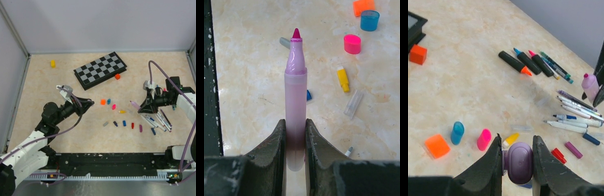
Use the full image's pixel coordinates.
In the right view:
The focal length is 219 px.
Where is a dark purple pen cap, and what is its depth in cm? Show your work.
Position in the image: (520, 163)
Endpoints: (516, 142), (520, 184)
Span in pixels = sqrt((520 - 516)^2 + (184 - 142)^2) = 42 px
True span: about 2.3 cm
Distance = focal length * true span / span in pixels = 219 * 2.3 / 42 = 12.0 cm
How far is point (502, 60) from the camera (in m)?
0.551
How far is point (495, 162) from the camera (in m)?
0.098
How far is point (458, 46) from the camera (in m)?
0.517
